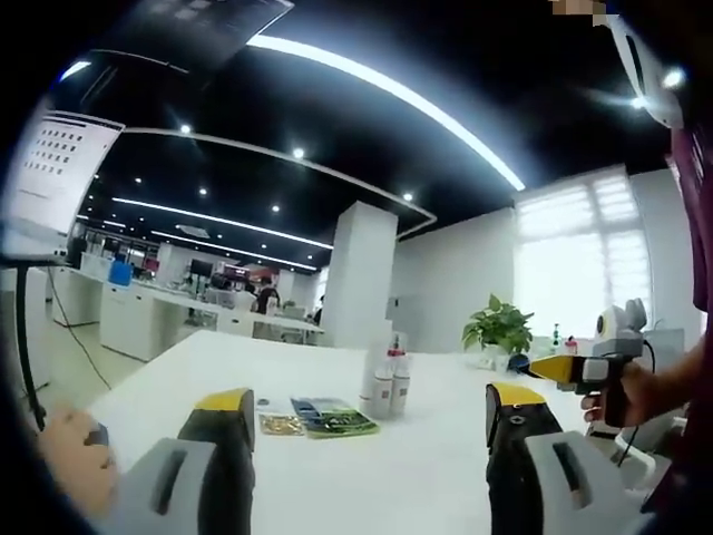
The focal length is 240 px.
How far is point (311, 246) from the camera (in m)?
5.257
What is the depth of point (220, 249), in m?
5.292
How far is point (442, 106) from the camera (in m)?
1.421
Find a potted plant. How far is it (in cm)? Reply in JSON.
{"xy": [498, 328], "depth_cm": 101.7}
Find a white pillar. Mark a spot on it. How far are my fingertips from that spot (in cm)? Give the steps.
Where the fingertips would meet: pixel (362, 374), depth ≈ 12.4 cm
White pillar: pixel (364, 239), depth ≈ 325.1 cm
Ahead = object depth - fingertip depth = 325.1 - 12.4 = 312.7 cm
Right of the fingertips ≈ -2.3 cm
Down from the fingertips ≈ -66.0 cm
Straight-line distance = √(ahead² + right² + down²) = √(312.7² + (-2.3)² + (-66.0)²) = 319.6 cm
